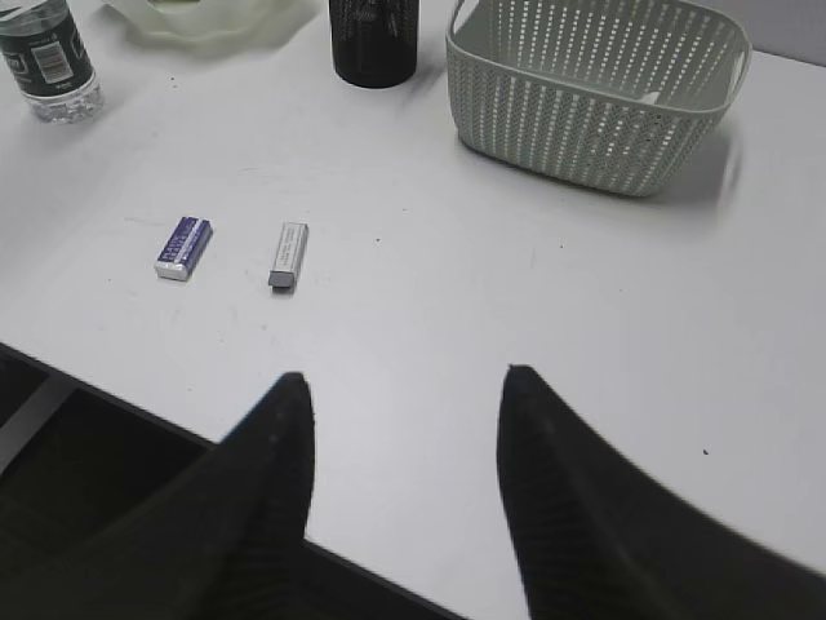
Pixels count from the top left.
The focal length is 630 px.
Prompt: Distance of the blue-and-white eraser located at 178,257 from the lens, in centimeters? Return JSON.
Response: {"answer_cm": 41.6}

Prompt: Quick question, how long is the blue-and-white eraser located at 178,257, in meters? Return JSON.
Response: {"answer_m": 0.048}

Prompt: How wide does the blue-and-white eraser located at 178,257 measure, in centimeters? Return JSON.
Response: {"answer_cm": 2.3}

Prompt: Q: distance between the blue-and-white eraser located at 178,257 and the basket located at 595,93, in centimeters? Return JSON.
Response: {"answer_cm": 29.0}

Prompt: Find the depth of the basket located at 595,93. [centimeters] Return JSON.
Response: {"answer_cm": 40.8}

